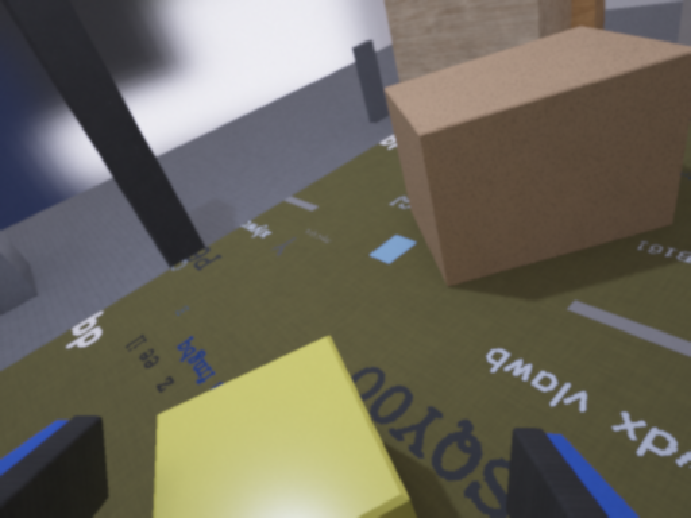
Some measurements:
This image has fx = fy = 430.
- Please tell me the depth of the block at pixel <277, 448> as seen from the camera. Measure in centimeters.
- roughly 11.0 centimetres
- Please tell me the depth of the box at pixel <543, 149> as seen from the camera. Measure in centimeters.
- roughly 18.9 centimetres
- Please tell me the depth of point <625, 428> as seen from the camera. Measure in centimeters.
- roughly 14.7 centimetres
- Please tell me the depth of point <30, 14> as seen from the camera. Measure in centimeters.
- roughly 112.9 centimetres
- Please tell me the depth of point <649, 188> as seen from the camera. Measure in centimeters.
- roughly 20.5 centimetres
